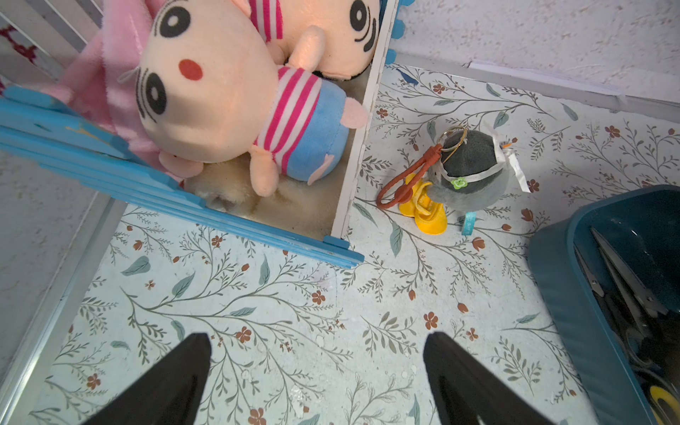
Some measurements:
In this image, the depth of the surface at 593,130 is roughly 31.6 centimeters.
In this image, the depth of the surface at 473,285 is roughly 26.8 centimeters.
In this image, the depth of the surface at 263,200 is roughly 22.4 centimeters.
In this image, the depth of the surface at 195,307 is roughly 26.4 centimeters.
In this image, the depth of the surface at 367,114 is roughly 20.6 centimeters.
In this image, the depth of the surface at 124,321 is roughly 26.1 centimeters.
